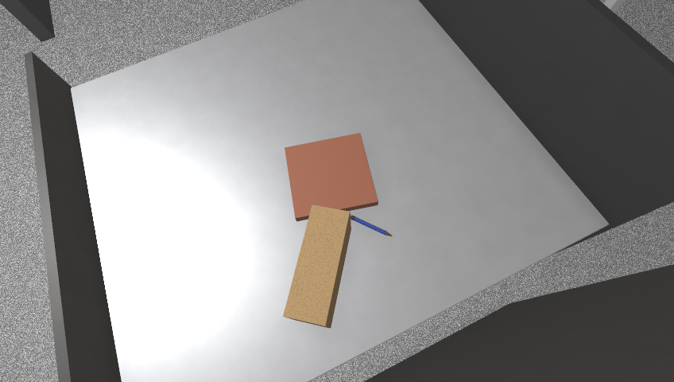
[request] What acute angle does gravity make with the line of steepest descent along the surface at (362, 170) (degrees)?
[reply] Around 90°.
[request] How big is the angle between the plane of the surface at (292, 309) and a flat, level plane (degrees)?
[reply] Around 0°.
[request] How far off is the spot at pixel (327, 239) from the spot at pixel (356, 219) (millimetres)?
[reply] Around 151 millimetres.
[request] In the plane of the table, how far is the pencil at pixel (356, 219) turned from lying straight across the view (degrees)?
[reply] Around 27°.
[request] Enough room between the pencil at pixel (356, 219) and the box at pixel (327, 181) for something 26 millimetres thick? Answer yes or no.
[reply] No.
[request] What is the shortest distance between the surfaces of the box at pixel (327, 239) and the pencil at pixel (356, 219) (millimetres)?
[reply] Around 21 millimetres.
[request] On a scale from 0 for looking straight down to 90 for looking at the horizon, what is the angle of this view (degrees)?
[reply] Around 24°.
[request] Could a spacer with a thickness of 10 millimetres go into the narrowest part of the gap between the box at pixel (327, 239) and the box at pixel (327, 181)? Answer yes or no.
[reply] Yes.
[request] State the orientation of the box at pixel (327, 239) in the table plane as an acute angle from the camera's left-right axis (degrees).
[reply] Around 78°.
